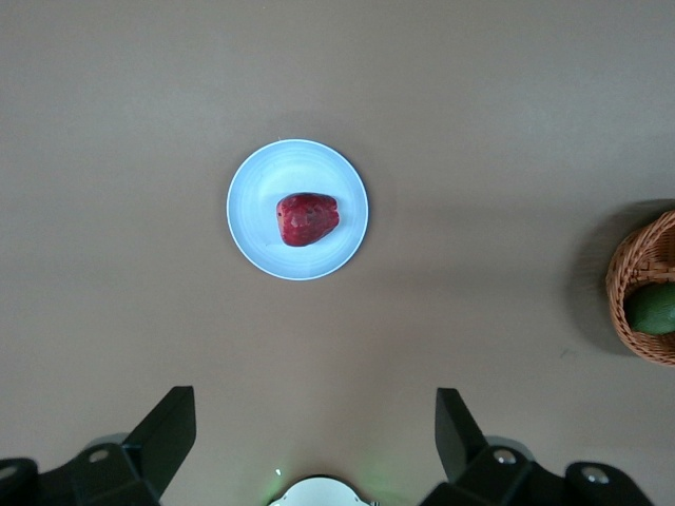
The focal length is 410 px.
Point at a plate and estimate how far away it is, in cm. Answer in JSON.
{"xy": [291, 166], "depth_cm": 57.7}
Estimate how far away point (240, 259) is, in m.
0.62
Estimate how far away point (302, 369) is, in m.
0.66
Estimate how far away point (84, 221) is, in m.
0.61
